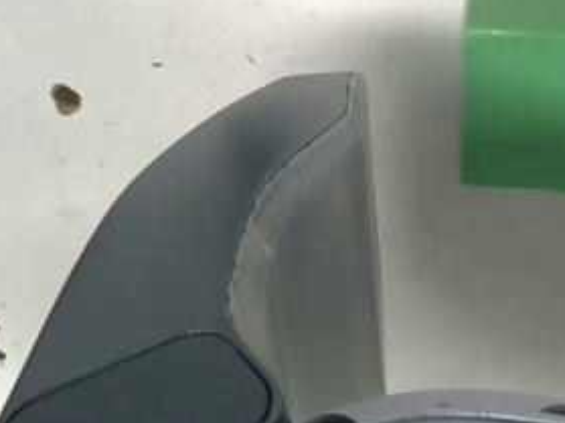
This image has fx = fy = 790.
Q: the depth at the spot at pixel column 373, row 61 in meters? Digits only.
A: 0.204
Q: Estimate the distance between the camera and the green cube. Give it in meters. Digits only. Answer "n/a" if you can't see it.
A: 0.151
